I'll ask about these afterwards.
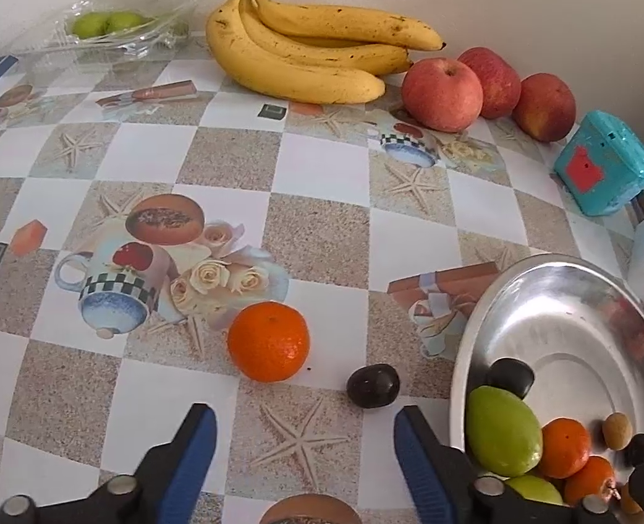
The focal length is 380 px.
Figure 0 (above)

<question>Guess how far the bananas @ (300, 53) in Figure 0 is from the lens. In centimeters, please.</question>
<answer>approx. 31.2 centimeters</answer>
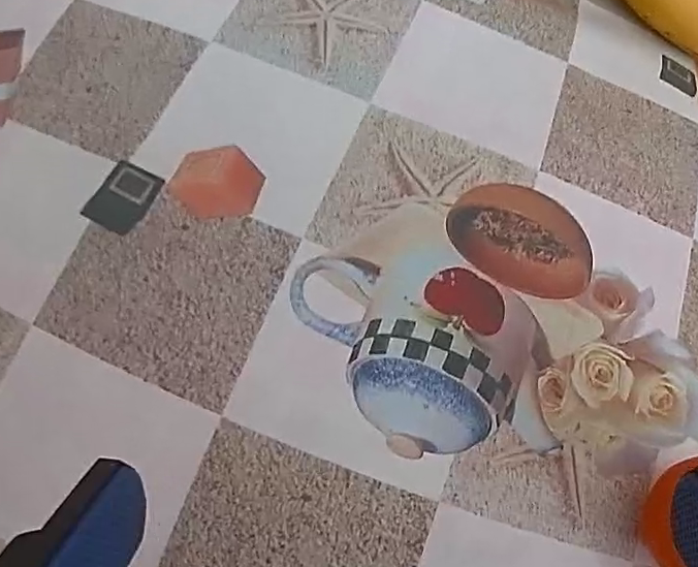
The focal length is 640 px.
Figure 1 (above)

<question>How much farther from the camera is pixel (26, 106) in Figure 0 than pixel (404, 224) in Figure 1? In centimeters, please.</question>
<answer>7.2 centimeters</answer>
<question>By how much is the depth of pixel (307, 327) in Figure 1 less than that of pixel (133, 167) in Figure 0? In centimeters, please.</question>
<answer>5.7 centimeters</answer>
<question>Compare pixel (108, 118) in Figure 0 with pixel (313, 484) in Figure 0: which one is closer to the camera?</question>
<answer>pixel (313, 484) in Figure 0</answer>
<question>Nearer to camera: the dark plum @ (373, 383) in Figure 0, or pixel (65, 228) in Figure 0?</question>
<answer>the dark plum @ (373, 383) in Figure 0</answer>
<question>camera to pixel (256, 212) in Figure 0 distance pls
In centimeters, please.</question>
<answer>approx. 24.1 centimeters</answer>
